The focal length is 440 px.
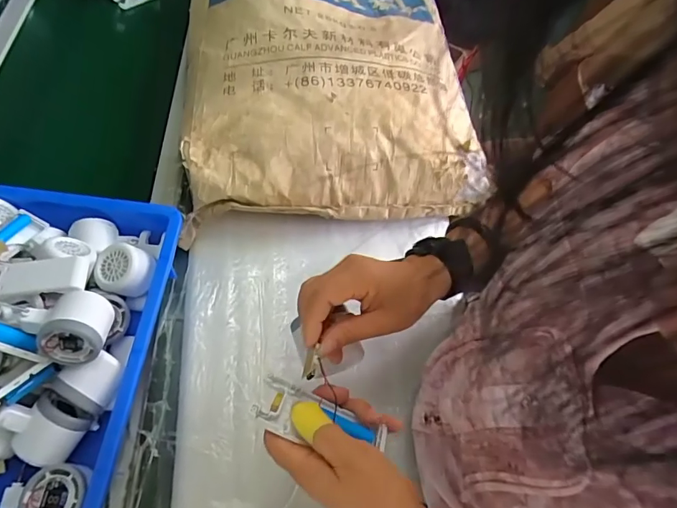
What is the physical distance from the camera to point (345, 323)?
360 mm

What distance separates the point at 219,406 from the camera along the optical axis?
0.518 meters

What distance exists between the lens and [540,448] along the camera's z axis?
28.0cm

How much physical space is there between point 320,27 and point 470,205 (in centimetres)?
35.2

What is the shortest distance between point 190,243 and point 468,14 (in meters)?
1.025

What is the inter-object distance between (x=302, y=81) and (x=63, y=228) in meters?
0.371

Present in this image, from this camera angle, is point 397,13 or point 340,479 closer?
point 340,479

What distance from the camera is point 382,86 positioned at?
2.041 feet

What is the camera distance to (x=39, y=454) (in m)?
0.423

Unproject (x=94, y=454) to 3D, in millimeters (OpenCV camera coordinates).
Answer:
(-259, 210, 466)

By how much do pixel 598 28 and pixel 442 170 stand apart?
1.604m

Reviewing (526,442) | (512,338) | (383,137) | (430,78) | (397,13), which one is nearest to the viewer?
(526,442)

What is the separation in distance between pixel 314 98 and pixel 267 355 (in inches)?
13.59

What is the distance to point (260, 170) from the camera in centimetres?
56.6

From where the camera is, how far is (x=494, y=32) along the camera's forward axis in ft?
4.486

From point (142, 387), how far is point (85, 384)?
0.084 meters

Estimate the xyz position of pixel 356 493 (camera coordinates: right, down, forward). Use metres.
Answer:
(0.010, 0.154, 0.301)

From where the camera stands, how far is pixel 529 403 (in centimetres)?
29.7

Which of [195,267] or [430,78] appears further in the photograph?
[430,78]

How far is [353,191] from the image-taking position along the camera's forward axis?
60.9cm

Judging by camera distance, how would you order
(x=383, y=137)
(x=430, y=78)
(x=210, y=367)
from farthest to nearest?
(x=430, y=78)
(x=383, y=137)
(x=210, y=367)

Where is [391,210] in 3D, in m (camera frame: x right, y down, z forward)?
(0.073, -0.065, 0.632)

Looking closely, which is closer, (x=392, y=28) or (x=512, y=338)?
(x=512, y=338)
